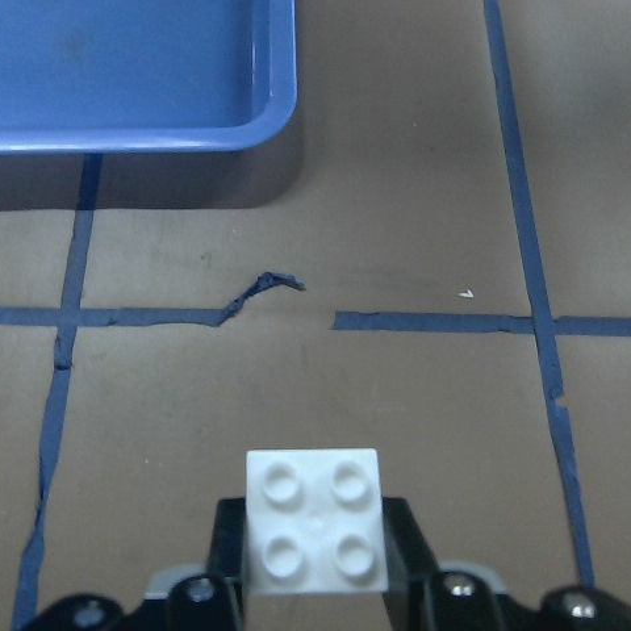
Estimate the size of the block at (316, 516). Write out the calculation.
Physical span ≈ 3.1 cm
Edges: (316, 450), (316, 592)
Apparent span = 592 − 450 = 142 px
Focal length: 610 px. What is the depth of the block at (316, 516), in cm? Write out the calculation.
Depth = focal length × physical span ÷ apparent span = 610 × 3.1 ÷ 142 = 13.3 cm
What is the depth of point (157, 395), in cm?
29.5
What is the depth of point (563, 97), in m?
0.361
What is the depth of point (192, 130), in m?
0.313
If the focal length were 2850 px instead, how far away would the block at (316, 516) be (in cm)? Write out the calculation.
Depth = focal length × physical span ÷ apparent span = 2850 × 3.1 ÷ 142 = 62.2 cm
